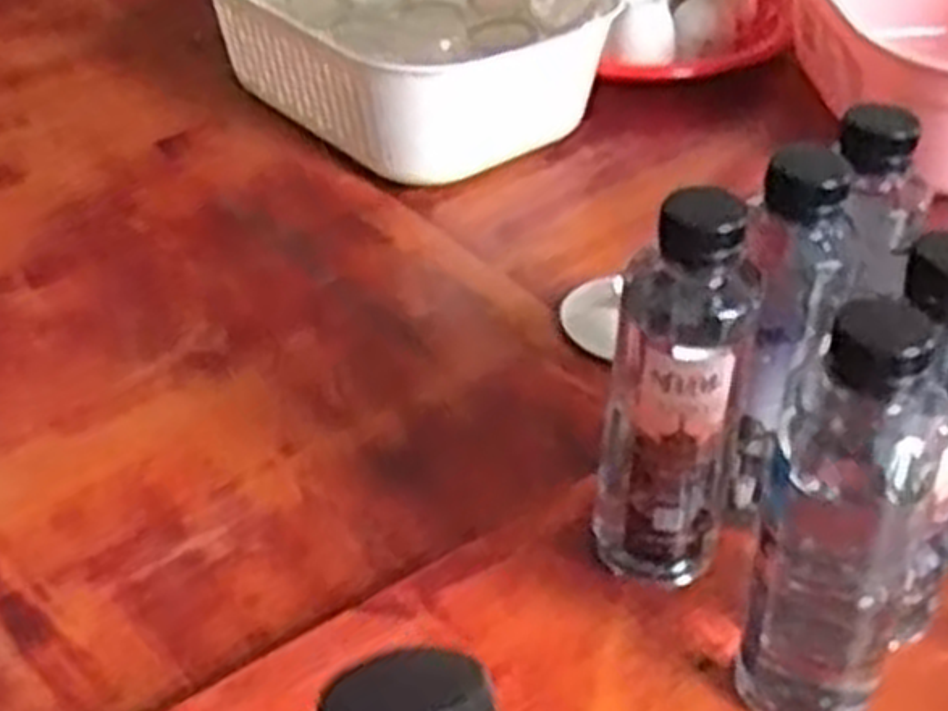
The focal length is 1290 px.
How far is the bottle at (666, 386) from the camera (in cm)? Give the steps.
Edge pixels: (710, 185), (638, 580)
True size ≈ 16.4 cm
Apparent size = √((710 − 638)² + (580 − 185)²) = 402 px
Depth = focal length × true size / apparent size = 1290 × 16.4 / 402 = 52.6 cm
